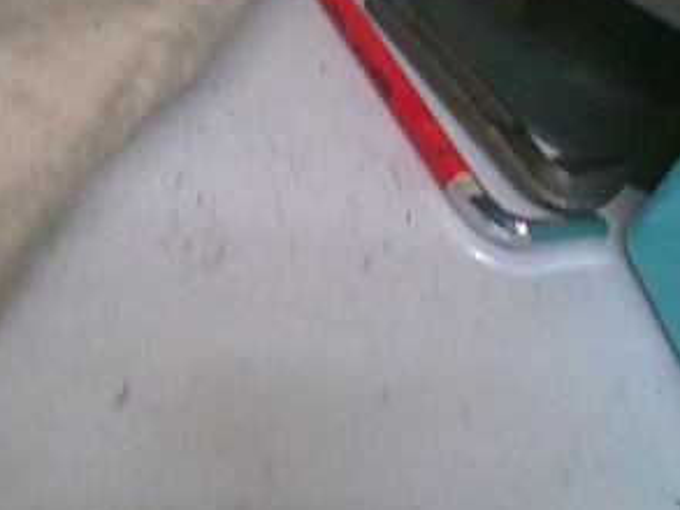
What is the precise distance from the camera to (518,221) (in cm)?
29.0

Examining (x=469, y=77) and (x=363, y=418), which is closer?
(x=363, y=418)

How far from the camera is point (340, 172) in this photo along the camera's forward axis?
0.934 feet

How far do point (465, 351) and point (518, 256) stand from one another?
49 millimetres

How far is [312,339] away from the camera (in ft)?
0.775

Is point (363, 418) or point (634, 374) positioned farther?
point (634, 374)

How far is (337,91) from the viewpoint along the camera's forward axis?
12.27 inches

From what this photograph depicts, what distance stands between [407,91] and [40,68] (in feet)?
0.433

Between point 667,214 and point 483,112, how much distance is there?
71 millimetres

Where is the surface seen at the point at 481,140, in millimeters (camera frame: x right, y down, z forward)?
(49, -40, 314)

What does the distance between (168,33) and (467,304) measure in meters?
0.117

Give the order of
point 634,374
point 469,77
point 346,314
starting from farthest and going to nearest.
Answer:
point 469,77
point 634,374
point 346,314

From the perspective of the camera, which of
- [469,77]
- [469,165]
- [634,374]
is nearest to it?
[634,374]

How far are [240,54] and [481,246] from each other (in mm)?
104

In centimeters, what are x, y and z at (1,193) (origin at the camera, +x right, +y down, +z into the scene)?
(-7.7, -1.4, 20.0)

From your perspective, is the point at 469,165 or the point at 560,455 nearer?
the point at 560,455

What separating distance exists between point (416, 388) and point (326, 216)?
0.194 ft

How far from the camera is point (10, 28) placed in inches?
9.35

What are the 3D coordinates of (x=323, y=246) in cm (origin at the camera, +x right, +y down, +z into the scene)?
(-0.5, -0.3, 26.0)

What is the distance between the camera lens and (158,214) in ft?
0.797

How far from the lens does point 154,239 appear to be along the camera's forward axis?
0.776 ft

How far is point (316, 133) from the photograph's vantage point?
292 millimetres

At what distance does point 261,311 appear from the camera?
9.25 inches
